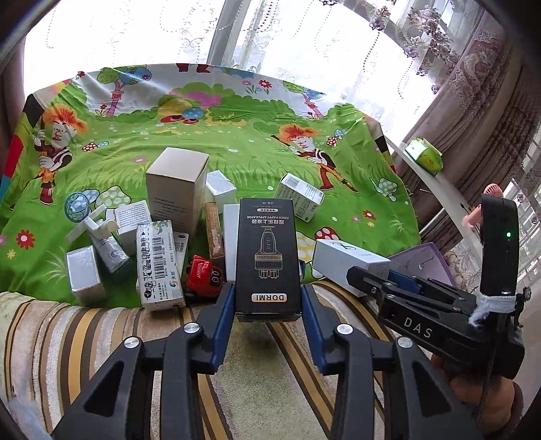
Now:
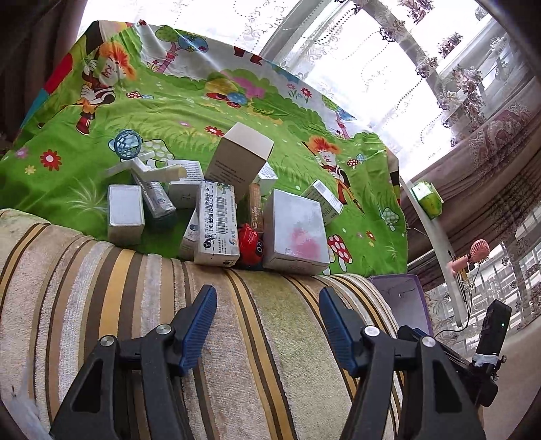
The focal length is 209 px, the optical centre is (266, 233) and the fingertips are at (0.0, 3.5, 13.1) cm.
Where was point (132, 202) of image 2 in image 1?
[86, 264]
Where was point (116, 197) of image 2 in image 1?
[72, 264]
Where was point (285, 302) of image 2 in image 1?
[241, 340]
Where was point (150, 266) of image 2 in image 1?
[105, 326]
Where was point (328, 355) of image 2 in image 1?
[296, 396]
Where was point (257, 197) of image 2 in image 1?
[214, 217]
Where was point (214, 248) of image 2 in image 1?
[155, 296]
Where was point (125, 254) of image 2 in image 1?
[87, 316]
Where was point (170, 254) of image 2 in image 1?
[134, 303]
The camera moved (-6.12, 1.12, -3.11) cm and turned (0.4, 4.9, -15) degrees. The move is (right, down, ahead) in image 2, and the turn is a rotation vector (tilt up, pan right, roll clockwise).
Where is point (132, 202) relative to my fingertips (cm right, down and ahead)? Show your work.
Same point in image 1: (86, 264)
Lens distortion: too large to triangulate
Estimated depth ≈ 15.4 cm
Right of the camera ≈ -11.8 cm
Down from the camera ≈ -2.8 cm
From the fingertips = (right, down, depth) - fingertips = (-11.8, -2.8, 15.4) - (0.0, 3.5, 13.1) = (-11.8, -6.3, 2.3) cm
Is that point where the fingertips would close? no
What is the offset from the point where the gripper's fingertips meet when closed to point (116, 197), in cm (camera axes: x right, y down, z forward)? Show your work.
Same point in image 1: (72, 264)
Lens distortion: too large to triangulate
Estimated depth ≈ 14.5 cm
Right of the camera ≈ -13.1 cm
Down from the camera ≈ -3.2 cm
From the fingertips = (right, down, depth) - fingertips = (-13.1, -3.2, 14.5) - (0.0, 3.5, 13.1) = (-13.1, -6.7, 1.4) cm
Is that point where the fingertips would close? no
